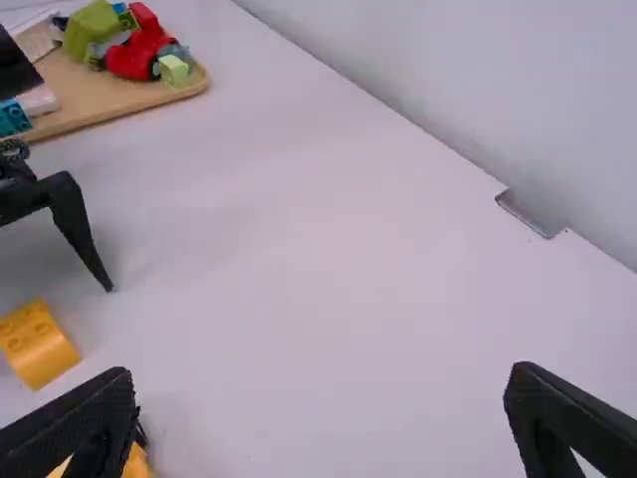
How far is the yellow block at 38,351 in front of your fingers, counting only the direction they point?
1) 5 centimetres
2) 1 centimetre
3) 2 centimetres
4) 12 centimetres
4
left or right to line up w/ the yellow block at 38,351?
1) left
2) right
1
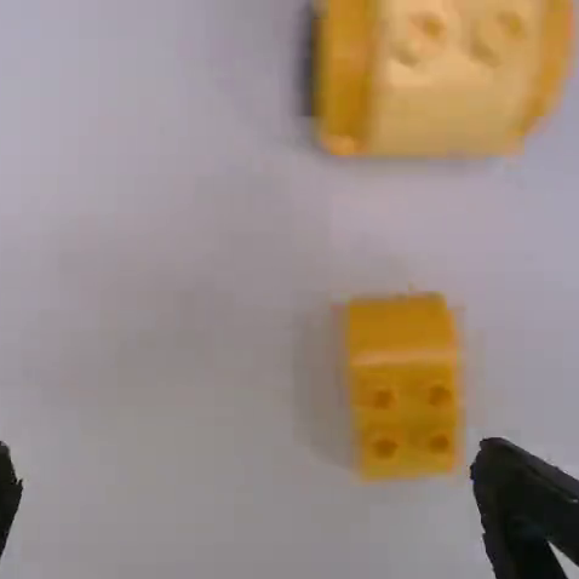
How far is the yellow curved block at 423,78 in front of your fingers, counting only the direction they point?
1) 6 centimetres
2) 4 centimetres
2
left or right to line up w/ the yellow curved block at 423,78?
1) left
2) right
2
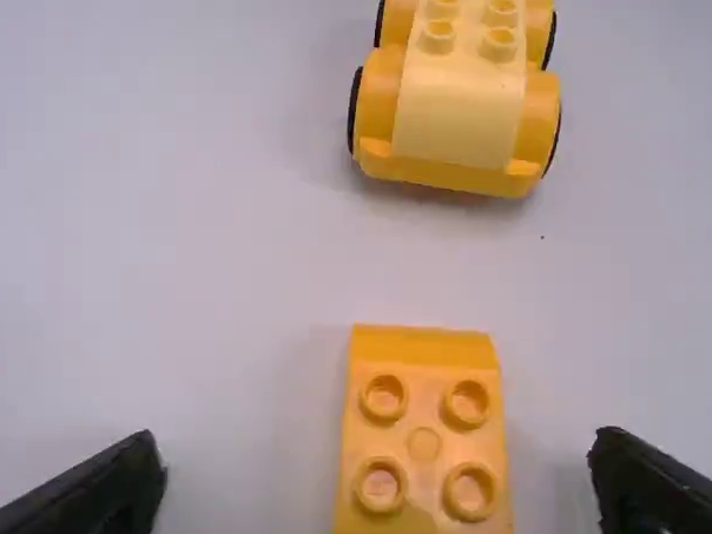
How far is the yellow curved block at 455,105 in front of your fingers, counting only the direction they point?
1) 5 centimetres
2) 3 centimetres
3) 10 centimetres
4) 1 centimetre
1
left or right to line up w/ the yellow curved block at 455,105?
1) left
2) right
2
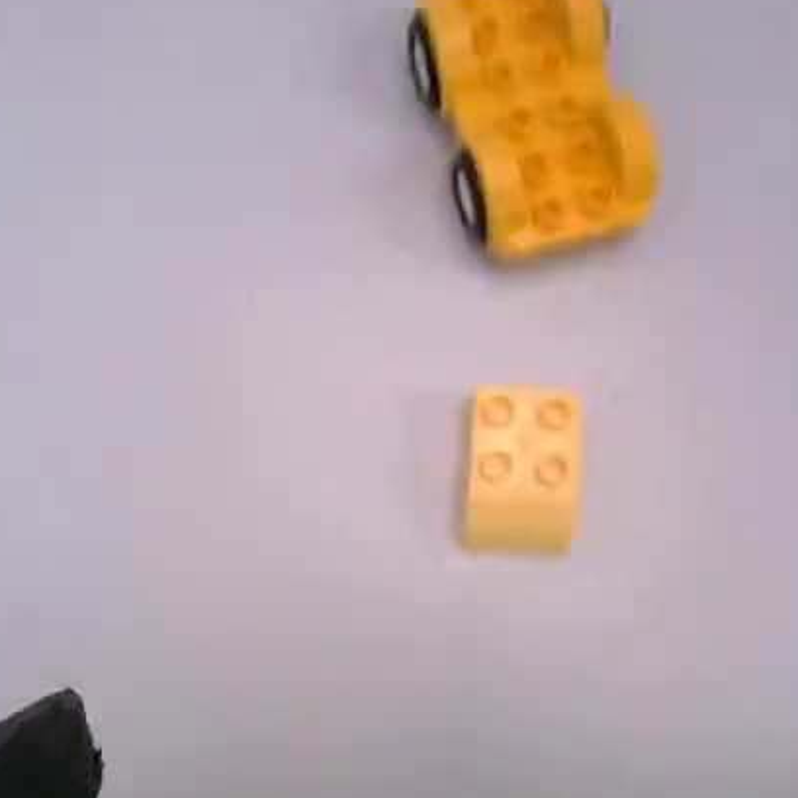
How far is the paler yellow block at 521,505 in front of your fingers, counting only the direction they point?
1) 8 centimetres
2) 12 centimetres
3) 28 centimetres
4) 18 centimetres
2
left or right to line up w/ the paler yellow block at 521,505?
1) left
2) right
2
